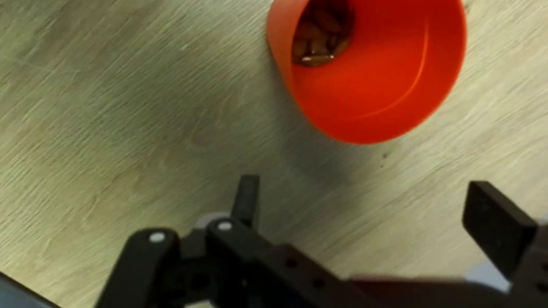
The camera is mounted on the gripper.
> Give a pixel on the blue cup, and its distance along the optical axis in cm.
This image doesn't seem to have a blue cup in it.
